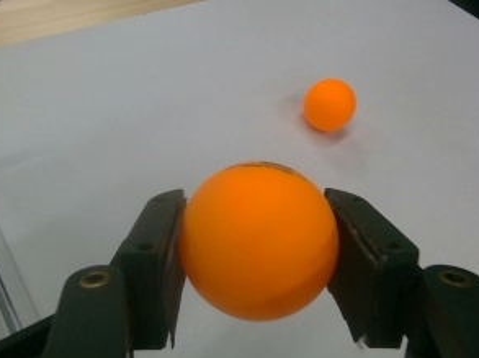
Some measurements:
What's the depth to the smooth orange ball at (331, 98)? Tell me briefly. The smooth orange ball at (331, 98) is at a depth of 264 millimeters.
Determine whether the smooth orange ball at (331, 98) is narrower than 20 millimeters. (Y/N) N
